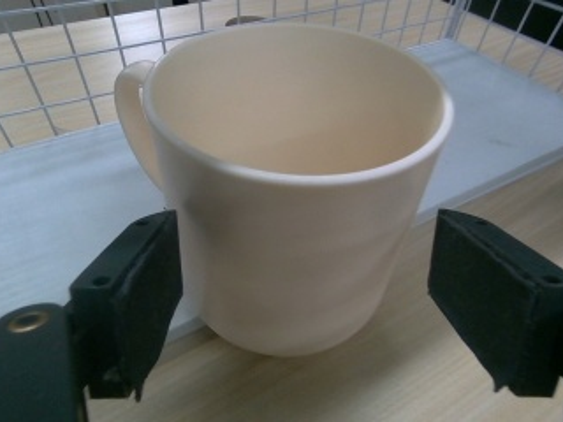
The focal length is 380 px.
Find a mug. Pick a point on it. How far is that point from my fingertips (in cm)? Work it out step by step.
Where the fingertips would meet: at (304, 233), depth ≈ 11.2 cm
Mug: at (284, 189), depth ≈ 6.9 cm
Ahead = object depth − fingertip depth = 6.9 − 11.2 = -4.3 cm
Right of the fingertips ≈ -0.8 cm
Down from the fingertips ≈ -1.1 cm
Distance = √(ahead² + right² + down²) = √((-4.3)² + (-0.8)² + (-1.1)²) = 4.5 cm
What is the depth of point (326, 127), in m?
0.150
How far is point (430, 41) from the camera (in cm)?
37.2
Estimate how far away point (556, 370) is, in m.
0.068
